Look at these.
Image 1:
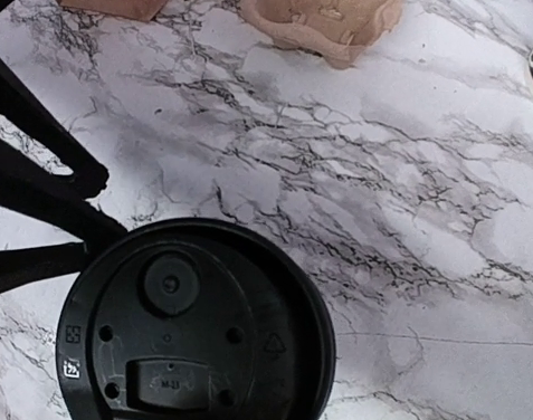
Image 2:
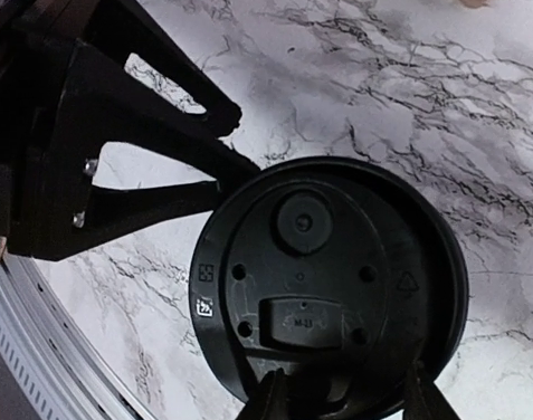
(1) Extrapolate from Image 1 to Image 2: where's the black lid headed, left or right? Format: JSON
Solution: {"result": "right"}
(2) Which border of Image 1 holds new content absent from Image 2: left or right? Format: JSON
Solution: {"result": "right"}
